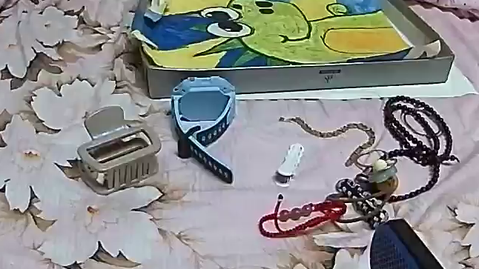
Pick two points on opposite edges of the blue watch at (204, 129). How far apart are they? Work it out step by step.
Real size ≈ 4.5 cm
Edge pixels: (174, 128), (226, 130)
Size in the image = √((226 - 174)² + (130 - 128)²) = 52 px
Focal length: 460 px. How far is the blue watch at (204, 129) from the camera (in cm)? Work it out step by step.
Depth = focal length · real size / size in the image = 460 · 4.5 / 52 = 39.8 cm
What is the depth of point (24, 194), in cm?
33.2
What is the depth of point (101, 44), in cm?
55.2
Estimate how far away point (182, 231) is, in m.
0.300
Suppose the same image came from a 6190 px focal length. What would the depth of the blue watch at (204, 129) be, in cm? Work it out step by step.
Depth = focal length · real size / size in the image = 6190 · 4.5 / 52 = 535.7 cm
